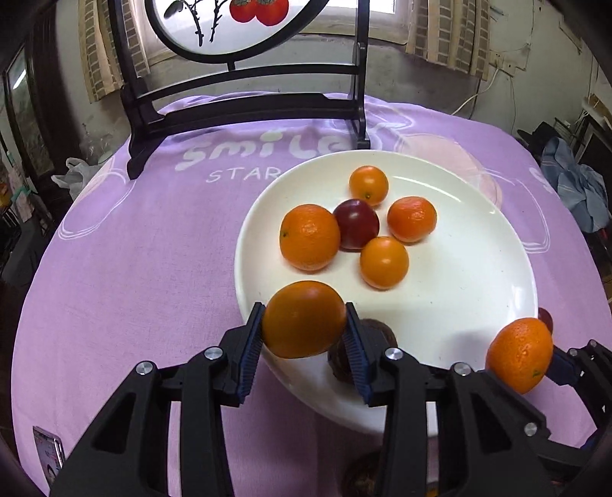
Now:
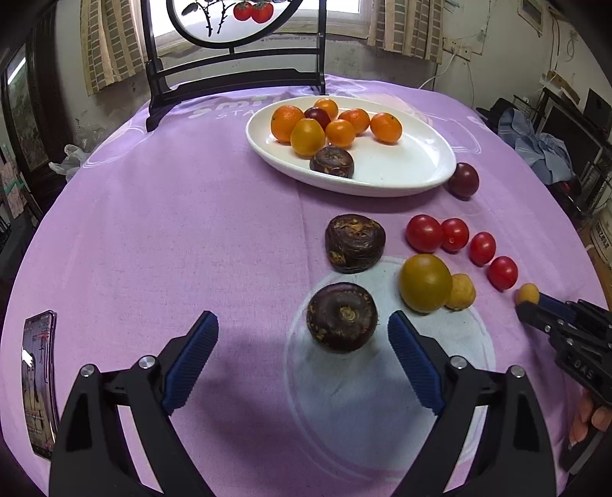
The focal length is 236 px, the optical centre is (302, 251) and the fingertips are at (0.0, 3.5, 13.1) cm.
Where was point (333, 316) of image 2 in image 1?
out of view
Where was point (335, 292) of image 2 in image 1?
out of view
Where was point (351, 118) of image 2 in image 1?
[412, 221]
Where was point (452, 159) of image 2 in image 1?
[533, 303]
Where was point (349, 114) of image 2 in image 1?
[408, 211]
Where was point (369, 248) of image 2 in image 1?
out of view
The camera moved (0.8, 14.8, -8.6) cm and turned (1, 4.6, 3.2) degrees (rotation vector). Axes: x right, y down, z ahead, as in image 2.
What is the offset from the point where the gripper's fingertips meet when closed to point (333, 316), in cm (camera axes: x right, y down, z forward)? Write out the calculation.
Same point in image 1: out of view, so can't triangulate
Depth by eye ≈ 13.0 cm
Right of the camera = (x − centre x) × depth ÷ focal length = (333 − 302) × 13.0 ÷ 236 = 1.7 cm
Down from the camera = (y − centre y) × depth ÷ focal length = (316 − 251) × 13.0 ÷ 236 = 3.6 cm
Offset = (right, down, depth) − fingertips = (1.7, 3.6, 13.0) − (0.0, 3.5, 13.1) = (1.7, 0.1, -0.1) cm
Between the fingers? yes
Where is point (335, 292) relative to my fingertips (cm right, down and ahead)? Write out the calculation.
Same point in image 1: out of view, so can't triangulate
Depth by eye ≈ 13.7 cm
Right of the camera = (x − centre x) × depth ÷ focal length = (335 − 302) × 13.7 ÷ 236 = 1.9 cm
Down from the camera = (y − centre y) × depth ÷ focal length = (292 − 251) × 13.7 ÷ 236 = 2.4 cm
Offset = (right, down, depth) − fingertips = (1.9, 2.4, 13.7) − (0.0, 3.5, 13.1) = (1.9, -1.1, 0.6) cm
Between the fingers? maybe
